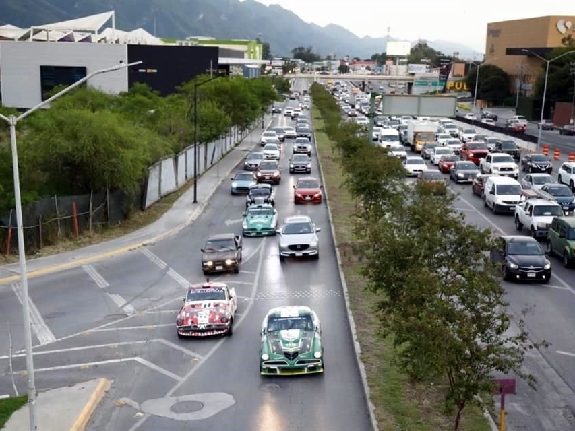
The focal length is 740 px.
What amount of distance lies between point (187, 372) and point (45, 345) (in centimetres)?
466

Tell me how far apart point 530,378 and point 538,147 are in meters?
54.5

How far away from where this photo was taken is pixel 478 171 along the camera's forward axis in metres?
46.9

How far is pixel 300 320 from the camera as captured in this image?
1780 centimetres

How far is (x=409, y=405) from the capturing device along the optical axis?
1484cm

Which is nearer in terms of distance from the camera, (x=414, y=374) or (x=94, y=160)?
(x=414, y=374)

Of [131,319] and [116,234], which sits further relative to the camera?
[116,234]

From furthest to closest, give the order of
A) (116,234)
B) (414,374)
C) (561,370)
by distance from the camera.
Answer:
1. (116,234)
2. (561,370)
3. (414,374)

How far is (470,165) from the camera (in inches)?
1867

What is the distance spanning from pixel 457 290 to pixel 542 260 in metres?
13.5

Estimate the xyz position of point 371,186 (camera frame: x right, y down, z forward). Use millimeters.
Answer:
(3250, -1141, 28849)

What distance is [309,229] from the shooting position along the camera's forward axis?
29.3 meters

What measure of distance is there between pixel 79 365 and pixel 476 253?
984 cm

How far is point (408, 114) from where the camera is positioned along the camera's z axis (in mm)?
45335

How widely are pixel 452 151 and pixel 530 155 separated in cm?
713

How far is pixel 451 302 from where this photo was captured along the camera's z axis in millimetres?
12363

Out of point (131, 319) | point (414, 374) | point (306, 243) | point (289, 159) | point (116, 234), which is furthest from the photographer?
point (289, 159)

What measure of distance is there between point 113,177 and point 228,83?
35.5m

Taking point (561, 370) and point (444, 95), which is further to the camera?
point (444, 95)

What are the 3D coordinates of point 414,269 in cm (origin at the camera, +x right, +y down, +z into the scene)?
(252, 107, 1478)

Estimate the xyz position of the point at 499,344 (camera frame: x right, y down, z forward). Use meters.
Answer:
(3.29, 2.01, 11.57)

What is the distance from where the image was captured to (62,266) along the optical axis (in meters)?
27.8

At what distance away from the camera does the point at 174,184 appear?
46336mm
